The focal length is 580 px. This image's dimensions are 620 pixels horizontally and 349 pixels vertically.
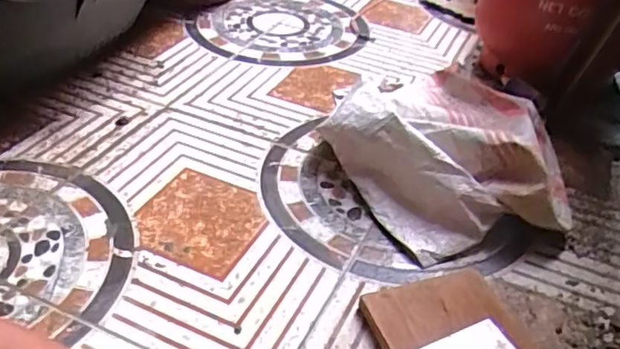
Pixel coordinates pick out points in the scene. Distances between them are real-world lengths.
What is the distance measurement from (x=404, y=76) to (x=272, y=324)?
0.623 metres

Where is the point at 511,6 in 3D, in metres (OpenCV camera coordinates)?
(0.351, -0.293, 1.012)

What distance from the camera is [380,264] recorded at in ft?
2.294

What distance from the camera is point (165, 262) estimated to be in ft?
2.231

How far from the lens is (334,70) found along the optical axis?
108.0 centimetres

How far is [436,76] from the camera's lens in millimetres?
964

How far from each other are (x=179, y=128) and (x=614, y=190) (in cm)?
65.6

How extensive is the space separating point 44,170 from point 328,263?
0.412 metres

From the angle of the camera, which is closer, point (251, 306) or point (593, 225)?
point (251, 306)

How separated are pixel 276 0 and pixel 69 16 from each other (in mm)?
555

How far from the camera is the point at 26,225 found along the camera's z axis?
71.3cm

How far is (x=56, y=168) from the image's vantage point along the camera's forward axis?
2.628ft

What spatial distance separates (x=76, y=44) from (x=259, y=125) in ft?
1.078

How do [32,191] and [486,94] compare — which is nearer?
[32,191]

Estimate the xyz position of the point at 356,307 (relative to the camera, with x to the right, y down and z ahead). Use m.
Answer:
(0.051, 0.147, 0.641)

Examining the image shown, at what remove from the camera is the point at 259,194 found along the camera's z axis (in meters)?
0.789

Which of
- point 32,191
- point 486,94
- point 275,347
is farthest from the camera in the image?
point 486,94

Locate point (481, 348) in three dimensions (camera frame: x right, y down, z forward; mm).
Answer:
(170, 173, 578)

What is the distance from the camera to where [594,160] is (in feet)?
2.977

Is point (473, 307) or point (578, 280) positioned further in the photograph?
point (578, 280)

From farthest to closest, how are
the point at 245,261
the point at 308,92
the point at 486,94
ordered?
the point at 308,92 > the point at 486,94 > the point at 245,261

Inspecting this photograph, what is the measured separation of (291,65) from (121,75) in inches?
11.75

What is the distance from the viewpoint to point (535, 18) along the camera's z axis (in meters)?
0.974
